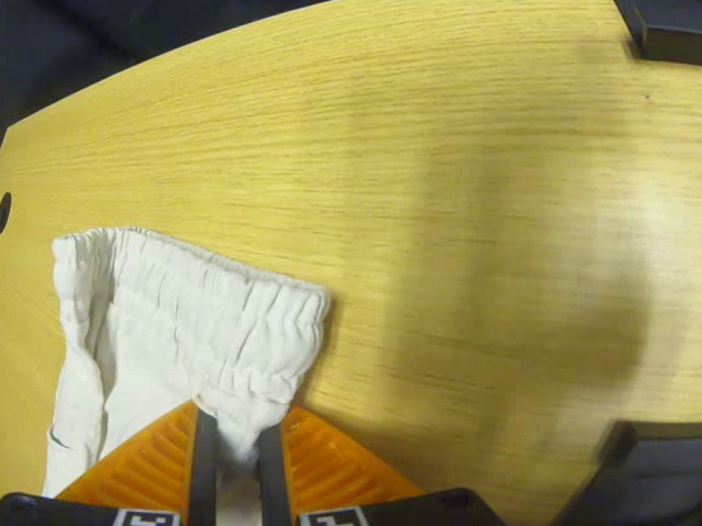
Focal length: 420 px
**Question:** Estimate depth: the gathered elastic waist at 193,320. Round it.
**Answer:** 15 centimetres

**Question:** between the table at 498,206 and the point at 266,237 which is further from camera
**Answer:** the point at 266,237

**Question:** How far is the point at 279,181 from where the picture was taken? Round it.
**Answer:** 16 centimetres

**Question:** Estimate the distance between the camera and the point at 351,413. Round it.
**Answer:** 13 centimetres

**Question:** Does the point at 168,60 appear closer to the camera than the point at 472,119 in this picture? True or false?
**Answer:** false

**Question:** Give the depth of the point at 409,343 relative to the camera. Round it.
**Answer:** 13 centimetres

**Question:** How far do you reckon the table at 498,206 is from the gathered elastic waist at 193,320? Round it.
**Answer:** 12 centimetres

